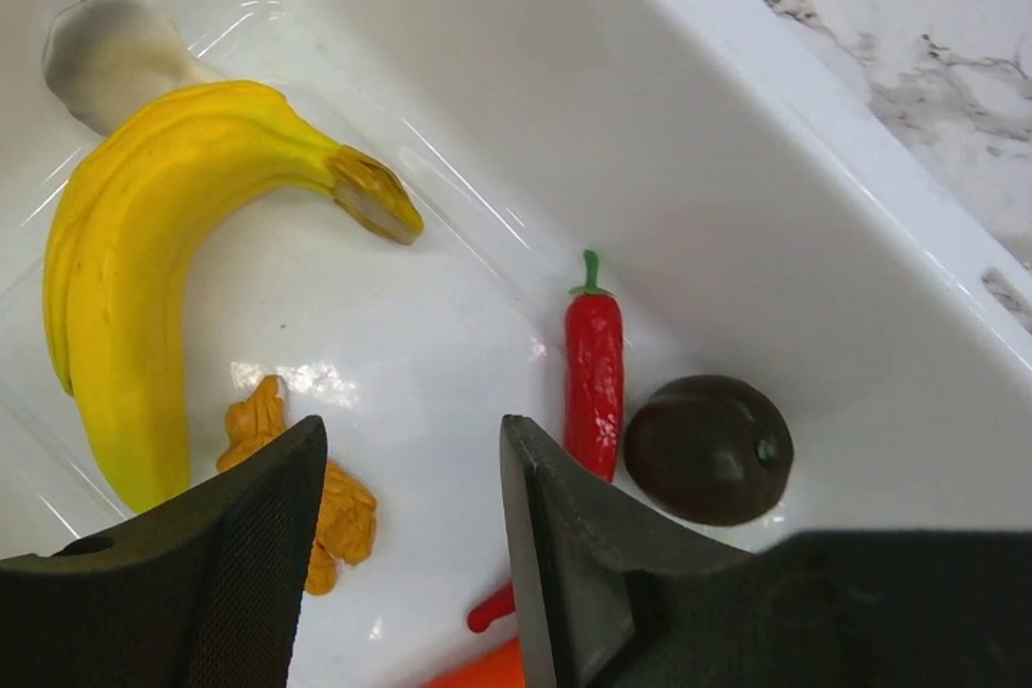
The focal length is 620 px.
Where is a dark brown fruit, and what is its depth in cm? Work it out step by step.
Location: (708, 452)
Edge pixels: (655, 394), (770, 509)
Apparent size = √((770 - 655)² + (509 - 394)²) = 163 px
True size ≈ 6.3 cm
Depth = focal length · true size / apparent size = 620 · 6.3 / 163 = 24.0 cm
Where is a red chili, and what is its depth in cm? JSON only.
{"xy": [595, 316], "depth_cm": 27.0}
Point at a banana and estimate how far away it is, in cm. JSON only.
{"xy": [215, 144], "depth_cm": 22.8}
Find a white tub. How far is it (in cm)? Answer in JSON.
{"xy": [637, 129], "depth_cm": 19.8}
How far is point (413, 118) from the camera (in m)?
0.295
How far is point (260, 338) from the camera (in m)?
0.283
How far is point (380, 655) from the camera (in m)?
0.278
